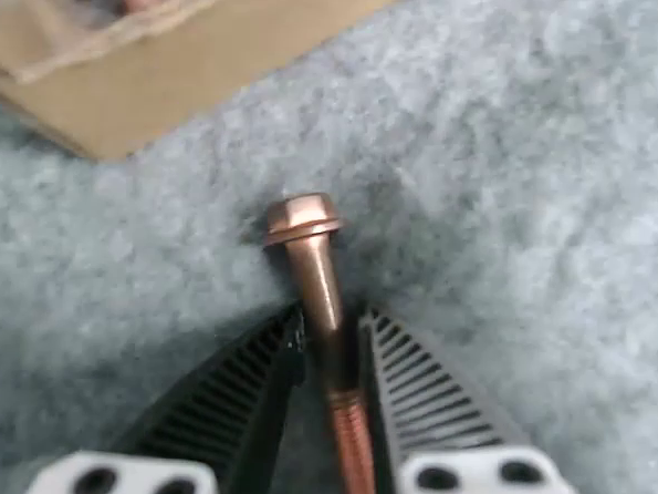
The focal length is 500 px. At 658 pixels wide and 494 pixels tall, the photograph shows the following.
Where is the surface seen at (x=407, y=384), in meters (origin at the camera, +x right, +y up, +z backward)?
(0.015, -0.026, -0.096)

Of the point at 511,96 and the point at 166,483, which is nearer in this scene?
the point at 166,483

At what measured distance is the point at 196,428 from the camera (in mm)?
88

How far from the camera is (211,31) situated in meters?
0.115

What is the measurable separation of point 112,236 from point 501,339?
0.109 meters

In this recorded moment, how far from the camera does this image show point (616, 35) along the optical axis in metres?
0.146

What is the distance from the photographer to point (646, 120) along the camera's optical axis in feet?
0.470

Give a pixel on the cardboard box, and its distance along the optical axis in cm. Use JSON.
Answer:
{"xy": [178, 75], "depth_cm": 12.2}

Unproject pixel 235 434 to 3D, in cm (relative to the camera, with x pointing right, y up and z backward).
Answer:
(-1.7, -3.3, -8.8)

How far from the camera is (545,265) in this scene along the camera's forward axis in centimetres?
13.8

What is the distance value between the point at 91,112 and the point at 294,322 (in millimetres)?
69

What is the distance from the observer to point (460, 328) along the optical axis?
0.136 meters

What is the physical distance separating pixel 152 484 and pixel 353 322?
0.072 meters

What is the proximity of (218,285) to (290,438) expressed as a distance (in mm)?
45

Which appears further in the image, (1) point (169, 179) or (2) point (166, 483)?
(1) point (169, 179)

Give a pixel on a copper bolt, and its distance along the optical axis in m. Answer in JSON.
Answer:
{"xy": [313, 269], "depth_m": 0.122}

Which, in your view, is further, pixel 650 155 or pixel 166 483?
pixel 650 155

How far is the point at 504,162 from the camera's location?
5.55 inches

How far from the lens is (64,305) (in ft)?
0.434
